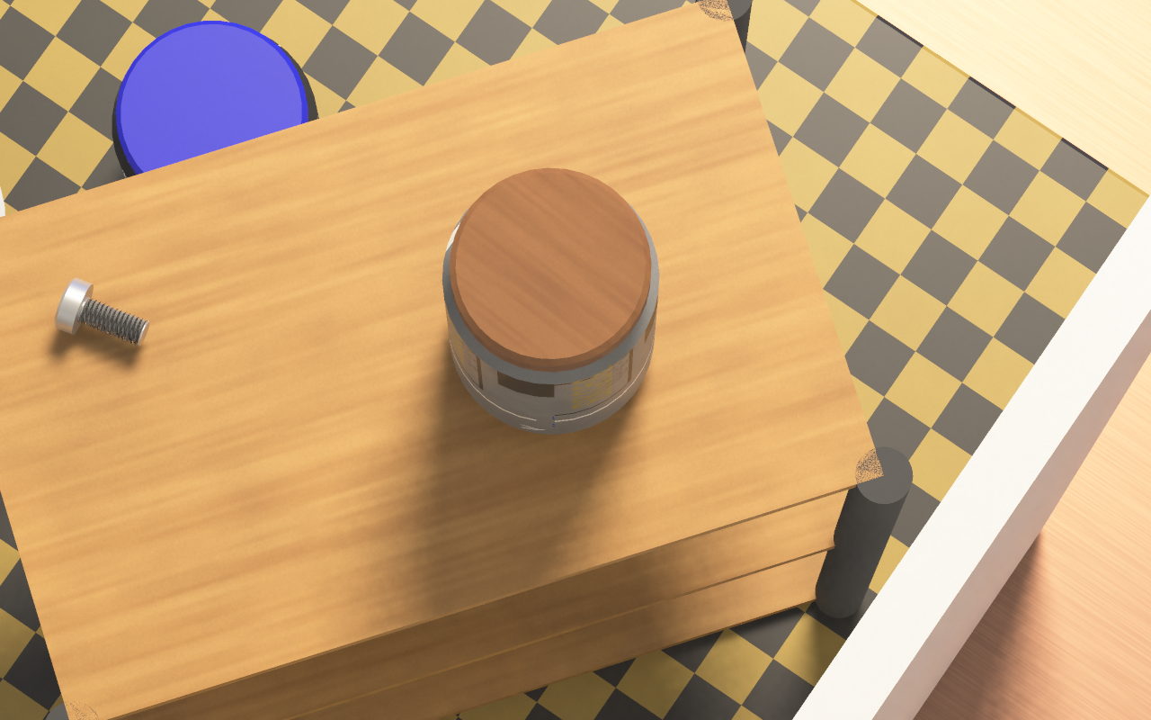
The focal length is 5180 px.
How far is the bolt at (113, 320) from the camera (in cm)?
182.2
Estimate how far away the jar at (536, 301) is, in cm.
171.0
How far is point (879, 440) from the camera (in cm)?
212.6
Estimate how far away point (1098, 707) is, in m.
2.991
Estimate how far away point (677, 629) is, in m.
2.105
